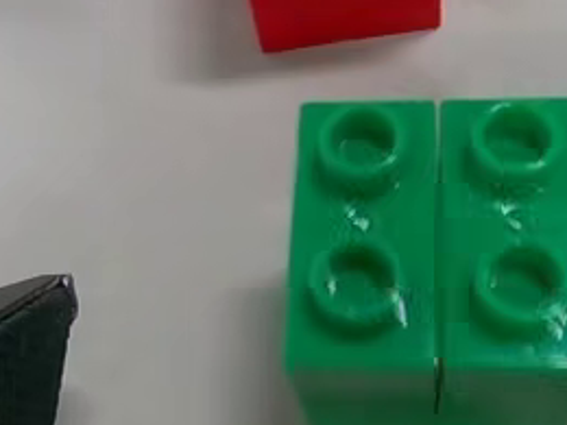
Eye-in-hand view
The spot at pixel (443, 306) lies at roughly 8.7cm from the camera.
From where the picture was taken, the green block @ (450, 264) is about 8.9cm away.
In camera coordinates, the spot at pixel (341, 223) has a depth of 9.3cm.
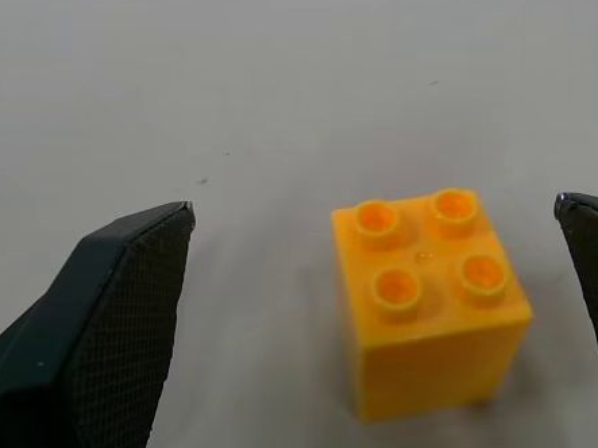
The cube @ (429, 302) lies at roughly 9.4cm from the camera.
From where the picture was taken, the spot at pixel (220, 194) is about 15.1cm away.
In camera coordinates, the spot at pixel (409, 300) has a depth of 9.3cm.
